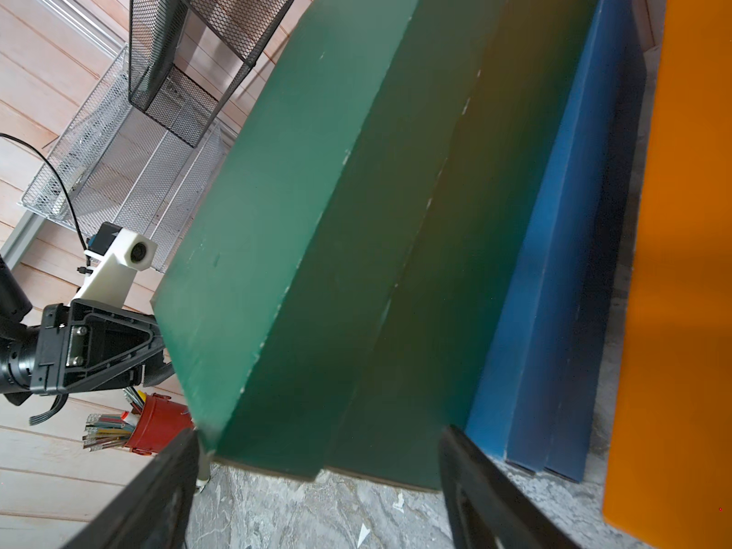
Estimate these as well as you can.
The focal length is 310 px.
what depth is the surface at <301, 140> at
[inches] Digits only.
5.4
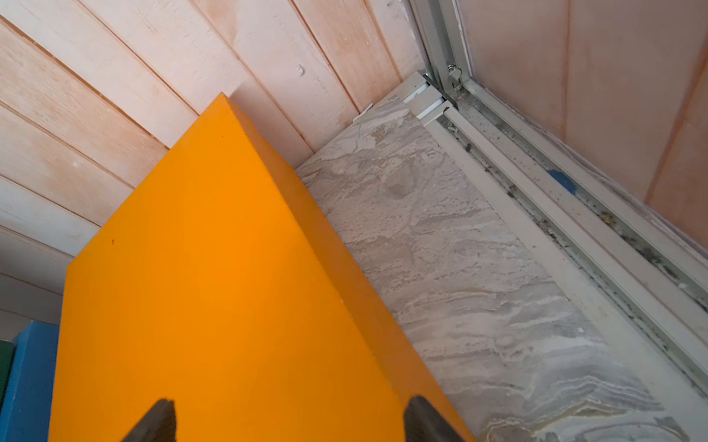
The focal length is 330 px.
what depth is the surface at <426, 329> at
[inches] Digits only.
10.0
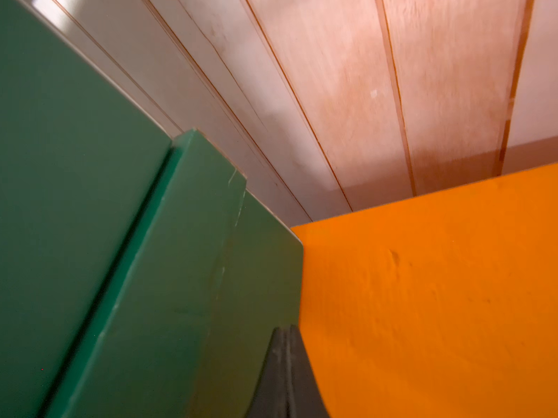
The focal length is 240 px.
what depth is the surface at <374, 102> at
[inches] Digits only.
7.2
